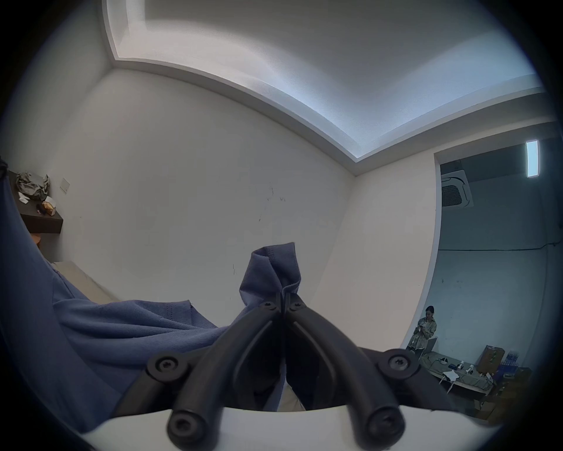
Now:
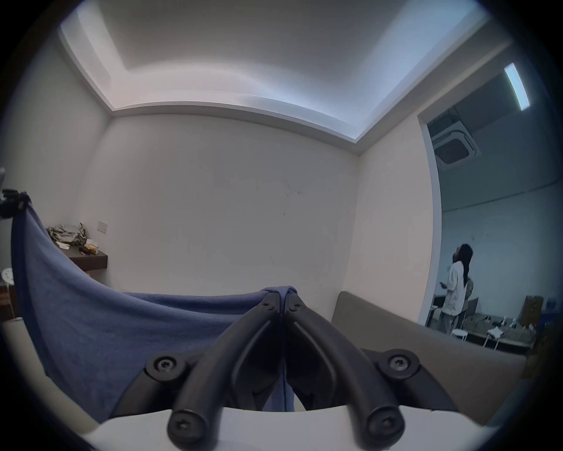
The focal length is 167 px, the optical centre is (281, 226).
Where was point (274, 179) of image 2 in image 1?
[258, 178]
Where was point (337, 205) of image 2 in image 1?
[321, 224]
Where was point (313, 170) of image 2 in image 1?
[304, 179]
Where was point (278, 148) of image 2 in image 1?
[273, 145]
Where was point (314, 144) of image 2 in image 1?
[312, 152]
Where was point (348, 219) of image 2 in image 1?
[328, 242]
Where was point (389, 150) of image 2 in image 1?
[392, 180]
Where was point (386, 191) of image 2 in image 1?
[379, 224]
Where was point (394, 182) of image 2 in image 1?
[391, 216]
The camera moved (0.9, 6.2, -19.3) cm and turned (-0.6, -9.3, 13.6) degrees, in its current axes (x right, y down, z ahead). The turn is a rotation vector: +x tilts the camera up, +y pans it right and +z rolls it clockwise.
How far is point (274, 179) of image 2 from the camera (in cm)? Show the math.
Same point in image 1: (258, 178)
Lens distortion: small
Corrected for the turn = (258, 178) rotated by (0.6, 9.3, -13.6) degrees = (274, 180)
Parallax in y = 180 − 179 = 1 px, too small to triangulate
Depth ≈ 139.6 cm
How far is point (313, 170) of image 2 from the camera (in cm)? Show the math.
Same point in image 1: (304, 179)
Lens distortion: small
Corrected for the turn = (304, 179) rotated by (0.6, 9.3, -13.6) degrees = (320, 168)
Parallax in x = 320 − 313 = 7 px, too small to triangulate
Depth ≈ 146.9 cm
